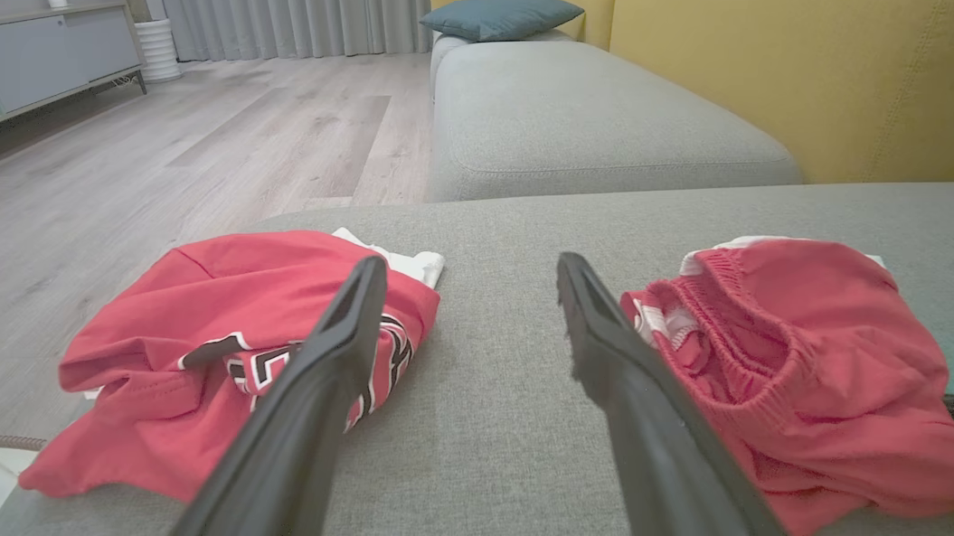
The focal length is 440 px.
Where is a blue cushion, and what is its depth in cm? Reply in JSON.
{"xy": [506, 14], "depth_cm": 159.7}
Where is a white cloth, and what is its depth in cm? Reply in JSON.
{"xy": [429, 266], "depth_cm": 33.1}
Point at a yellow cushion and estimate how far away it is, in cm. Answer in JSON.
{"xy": [848, 22], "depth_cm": 61.3}
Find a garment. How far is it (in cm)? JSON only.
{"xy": [184, 347], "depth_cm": 22.0}
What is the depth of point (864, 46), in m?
0.59
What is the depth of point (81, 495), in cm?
21.2
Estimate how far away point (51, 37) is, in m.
1.89
